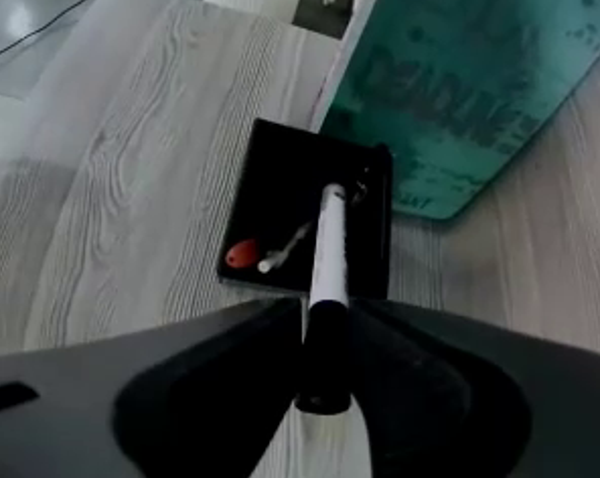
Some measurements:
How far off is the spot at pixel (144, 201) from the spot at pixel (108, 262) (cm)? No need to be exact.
6 centimetres.
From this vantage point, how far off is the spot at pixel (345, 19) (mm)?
917 millimetres.
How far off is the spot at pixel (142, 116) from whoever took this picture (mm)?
258 millimetres.
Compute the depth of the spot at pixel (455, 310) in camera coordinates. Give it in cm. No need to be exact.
28 centimetres.
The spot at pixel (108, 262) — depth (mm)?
234 millimetres.
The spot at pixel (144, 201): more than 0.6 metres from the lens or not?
No.
